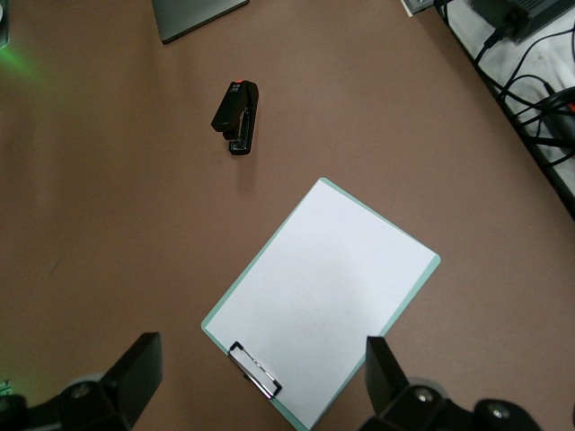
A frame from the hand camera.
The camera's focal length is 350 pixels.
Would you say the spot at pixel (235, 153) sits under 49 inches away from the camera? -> Yes.
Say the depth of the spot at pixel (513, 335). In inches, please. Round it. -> 17 inches or so.
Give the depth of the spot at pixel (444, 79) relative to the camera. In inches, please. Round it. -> Maybe 22 inches.
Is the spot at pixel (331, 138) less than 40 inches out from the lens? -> Yes.
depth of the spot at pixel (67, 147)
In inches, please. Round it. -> Its depth is about 29 inches.
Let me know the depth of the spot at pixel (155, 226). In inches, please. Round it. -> Its depth is about 25 inches.
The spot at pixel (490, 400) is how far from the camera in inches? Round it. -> Maybe 4 inches.
